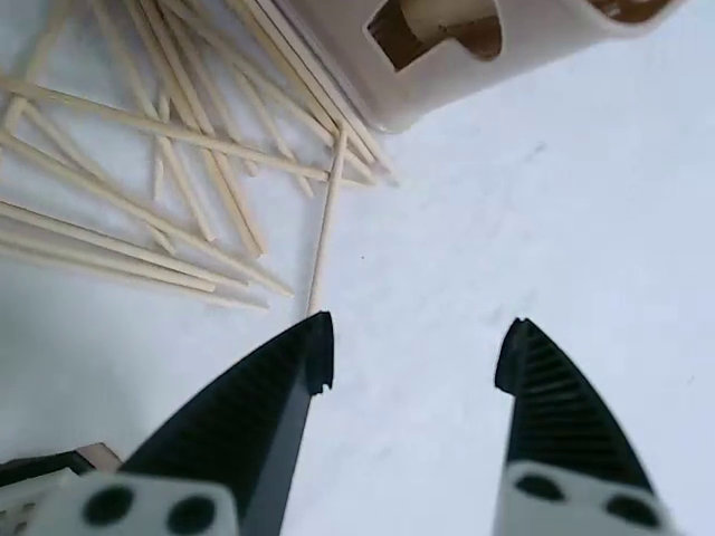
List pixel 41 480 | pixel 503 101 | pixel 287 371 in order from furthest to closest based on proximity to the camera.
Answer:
pixel 503 101 > pixel 41 480 > pixel 287 371

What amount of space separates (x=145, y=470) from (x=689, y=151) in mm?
381

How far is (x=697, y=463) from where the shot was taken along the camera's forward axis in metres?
0.369

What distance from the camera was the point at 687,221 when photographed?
13.67 inches

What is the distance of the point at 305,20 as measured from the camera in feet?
0.796

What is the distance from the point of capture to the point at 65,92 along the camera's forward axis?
227mm

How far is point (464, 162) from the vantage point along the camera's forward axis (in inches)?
11.49

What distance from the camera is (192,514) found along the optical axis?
0.236 feet

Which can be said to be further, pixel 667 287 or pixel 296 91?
pixel 667 287

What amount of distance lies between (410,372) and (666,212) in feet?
0.681

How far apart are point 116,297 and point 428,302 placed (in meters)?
0.162

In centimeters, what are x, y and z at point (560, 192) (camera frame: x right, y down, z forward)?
(11.9, -4.7, 31.4)

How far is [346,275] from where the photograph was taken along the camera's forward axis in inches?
10.80

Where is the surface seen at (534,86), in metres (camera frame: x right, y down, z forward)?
(0.099, -0.109, 0.303)

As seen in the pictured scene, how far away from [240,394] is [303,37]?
0.208 metres

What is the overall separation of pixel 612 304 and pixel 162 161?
0.285 meters

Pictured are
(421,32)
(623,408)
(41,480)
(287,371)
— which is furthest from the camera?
(623,408)

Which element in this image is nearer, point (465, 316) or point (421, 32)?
point (421, 32)

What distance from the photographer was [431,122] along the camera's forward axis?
0.283 m

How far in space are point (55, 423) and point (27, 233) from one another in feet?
0.292

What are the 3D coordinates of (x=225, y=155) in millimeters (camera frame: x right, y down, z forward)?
(-71, -56, 250)

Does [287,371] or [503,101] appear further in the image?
[503,101]

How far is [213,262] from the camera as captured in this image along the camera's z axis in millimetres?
252
